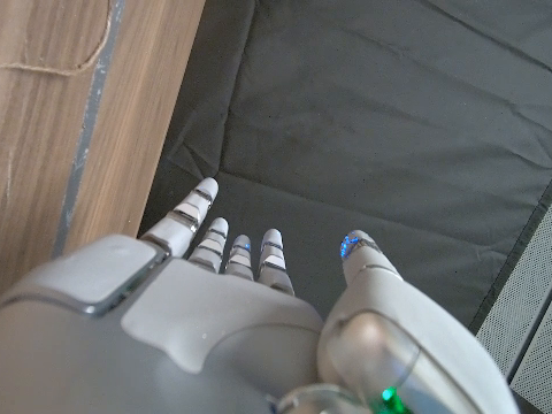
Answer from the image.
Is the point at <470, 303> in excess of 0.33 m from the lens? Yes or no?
yes
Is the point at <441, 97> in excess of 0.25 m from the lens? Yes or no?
yes
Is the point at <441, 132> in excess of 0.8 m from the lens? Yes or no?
no
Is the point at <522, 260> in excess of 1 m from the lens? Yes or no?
no
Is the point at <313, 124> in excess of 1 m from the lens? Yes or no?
no
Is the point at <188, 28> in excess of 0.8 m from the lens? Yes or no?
no
